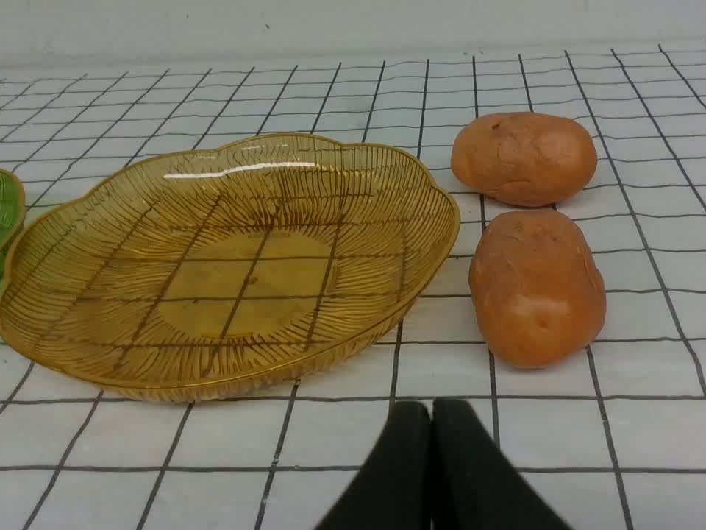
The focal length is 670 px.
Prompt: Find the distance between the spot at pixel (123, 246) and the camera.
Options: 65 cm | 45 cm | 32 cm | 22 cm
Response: 45 cm

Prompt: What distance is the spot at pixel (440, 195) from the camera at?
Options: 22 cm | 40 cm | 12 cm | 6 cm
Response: 40 cm

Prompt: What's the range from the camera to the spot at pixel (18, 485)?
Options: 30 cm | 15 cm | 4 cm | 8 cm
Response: 30 cm

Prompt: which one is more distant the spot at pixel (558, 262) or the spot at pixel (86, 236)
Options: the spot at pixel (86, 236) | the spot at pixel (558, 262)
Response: the spot at pixel (86, 236)

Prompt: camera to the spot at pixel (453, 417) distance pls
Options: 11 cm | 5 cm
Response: 11 cm

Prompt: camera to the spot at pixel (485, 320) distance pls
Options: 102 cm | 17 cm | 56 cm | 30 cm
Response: 30 cm

